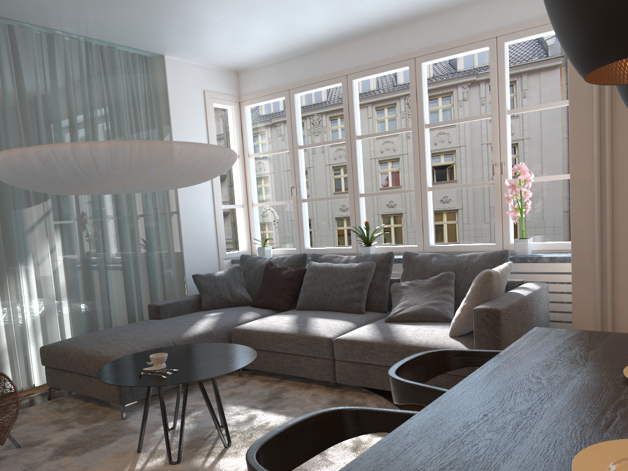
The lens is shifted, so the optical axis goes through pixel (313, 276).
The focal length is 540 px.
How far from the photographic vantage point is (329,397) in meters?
3.59

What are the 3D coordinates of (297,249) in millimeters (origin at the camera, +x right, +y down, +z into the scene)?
(-168, -272, 5600)

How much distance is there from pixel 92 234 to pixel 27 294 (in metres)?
0.71

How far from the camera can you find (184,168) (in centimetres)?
301

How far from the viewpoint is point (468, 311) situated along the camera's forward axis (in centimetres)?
319

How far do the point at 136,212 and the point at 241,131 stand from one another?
1632 millimetres

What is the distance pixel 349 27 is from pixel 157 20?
5.19 feet

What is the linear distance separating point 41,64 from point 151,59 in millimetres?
1053

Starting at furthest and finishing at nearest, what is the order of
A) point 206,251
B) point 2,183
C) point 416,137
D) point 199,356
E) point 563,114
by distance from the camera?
point 563,114
point 206,251
point 416,137
point 2,183
point 199,356

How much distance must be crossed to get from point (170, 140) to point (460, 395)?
170 inches

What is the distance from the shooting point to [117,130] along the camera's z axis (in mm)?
4665

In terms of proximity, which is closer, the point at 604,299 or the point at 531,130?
the point at 604,299

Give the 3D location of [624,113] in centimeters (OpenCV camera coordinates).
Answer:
(167, -88, 291)

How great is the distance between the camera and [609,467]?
105 centimetres

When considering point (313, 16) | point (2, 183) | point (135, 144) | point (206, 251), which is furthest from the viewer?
point (206, 251)

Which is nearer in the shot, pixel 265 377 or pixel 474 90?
pixel 265 377

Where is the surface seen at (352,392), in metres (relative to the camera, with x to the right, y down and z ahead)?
(0.26, 0.78, 3.66)

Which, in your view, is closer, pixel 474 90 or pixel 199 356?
pixel 199 356

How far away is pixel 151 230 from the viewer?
4.95 meters

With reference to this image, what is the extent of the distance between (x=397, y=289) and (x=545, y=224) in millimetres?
55102

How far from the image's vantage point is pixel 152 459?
282 centimetres

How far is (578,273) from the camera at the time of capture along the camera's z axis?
3.15 meters

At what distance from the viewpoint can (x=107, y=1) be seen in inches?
149
